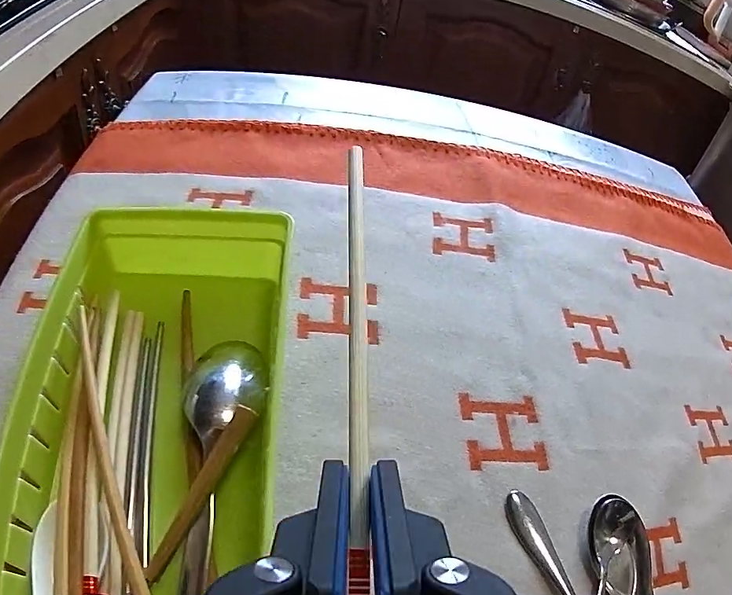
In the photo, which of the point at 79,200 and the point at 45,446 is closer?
the point at 45,446

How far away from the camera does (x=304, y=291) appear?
0.282 meters

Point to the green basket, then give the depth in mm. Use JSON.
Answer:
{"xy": [187, 219], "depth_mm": 249}

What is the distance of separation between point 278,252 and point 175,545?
0.162 metres

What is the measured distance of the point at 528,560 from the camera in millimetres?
197

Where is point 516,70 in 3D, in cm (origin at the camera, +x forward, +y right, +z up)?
(83.4, 29.1, 44.6)

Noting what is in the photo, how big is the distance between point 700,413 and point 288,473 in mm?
282

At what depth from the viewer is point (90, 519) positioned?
0.156 meters

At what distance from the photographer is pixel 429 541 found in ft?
0.295

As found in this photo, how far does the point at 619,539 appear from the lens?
20.1cm

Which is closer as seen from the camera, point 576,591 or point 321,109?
point 576,591

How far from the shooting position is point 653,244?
1.294 ft

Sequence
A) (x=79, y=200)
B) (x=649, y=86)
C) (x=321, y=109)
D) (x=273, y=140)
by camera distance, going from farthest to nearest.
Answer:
1. (x=649, y=86)
2. (x=321, y=109)
3. (x=273, y=140)
4. (x=79, y=200)

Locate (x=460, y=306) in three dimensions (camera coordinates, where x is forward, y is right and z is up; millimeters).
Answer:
(295, 58, -5)

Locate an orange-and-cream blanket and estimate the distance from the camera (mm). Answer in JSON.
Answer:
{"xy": [549, 310], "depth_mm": 308}

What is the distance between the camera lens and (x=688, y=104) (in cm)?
82.2

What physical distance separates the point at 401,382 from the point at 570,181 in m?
0.297

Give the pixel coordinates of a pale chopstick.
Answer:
[355, 293]

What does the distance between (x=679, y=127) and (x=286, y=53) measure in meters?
0.840

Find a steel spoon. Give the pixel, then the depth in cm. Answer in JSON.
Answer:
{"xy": [226, 380], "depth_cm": 21.9}

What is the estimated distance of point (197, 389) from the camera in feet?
0.704
